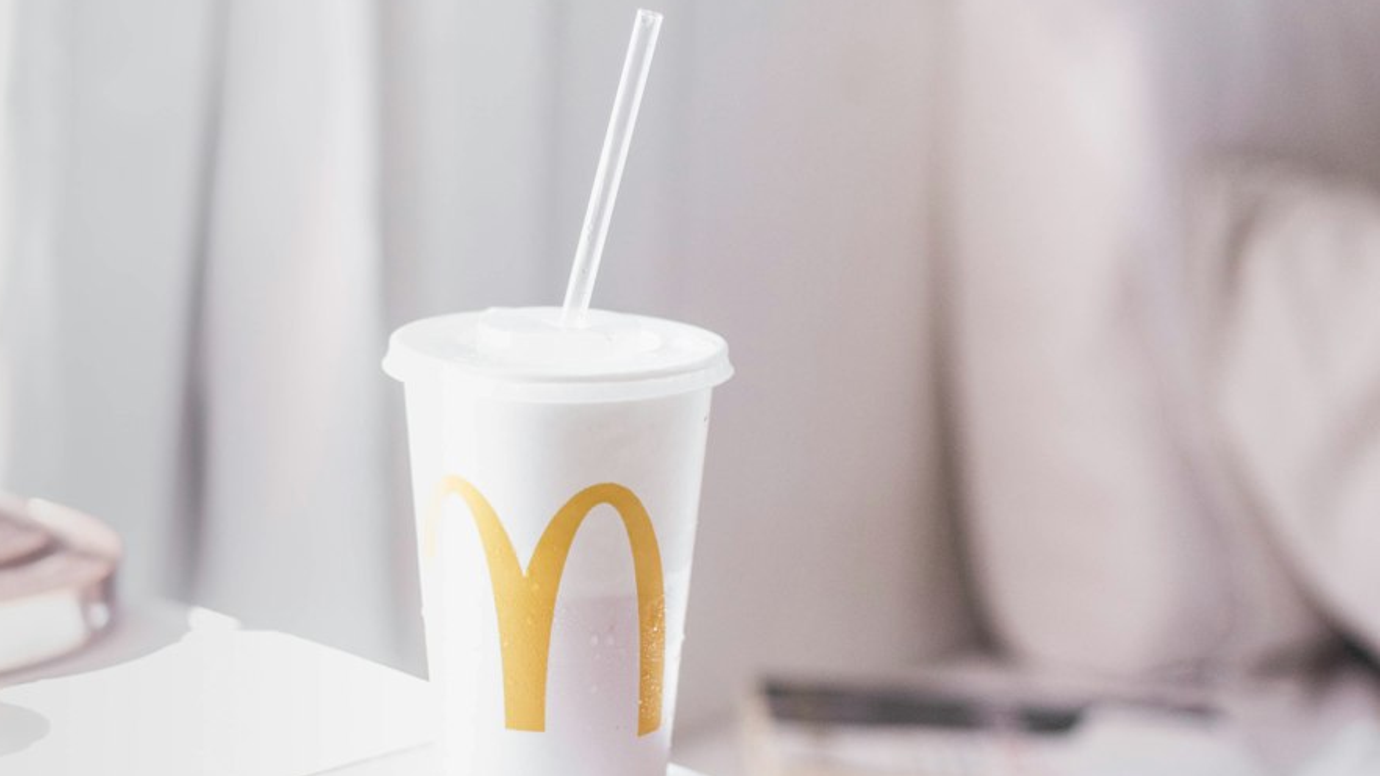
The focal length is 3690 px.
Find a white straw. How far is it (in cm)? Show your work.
Location: (610, 166)
Endpoints: (570, 324), (648, 7)
Size in the image = √((648 − 570)² + (324 − 7)²) = 326 px
Physical size ≈ 9.1 cm
Distance from the camera = focal length × physical size / size in the image = 3690 × 9.1 / 326 = 103.0 cm
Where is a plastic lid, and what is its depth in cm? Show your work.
Location: (562, 352)
Endpoints: (391, 344), (726, 359)
Size in the image = √((726 − 391)² + (359 − 344)²) = 335 px
Physical size ≈ 9.1 cm
Distance from the camera = focal length × physical size / size in the image = 3690 × 9.1 / 335 = 100.2 cm
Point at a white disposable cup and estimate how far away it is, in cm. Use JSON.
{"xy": [556, 554], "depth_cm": 98.1}
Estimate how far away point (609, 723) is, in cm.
100.4
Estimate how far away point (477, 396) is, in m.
0.973
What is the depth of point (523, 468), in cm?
97.4
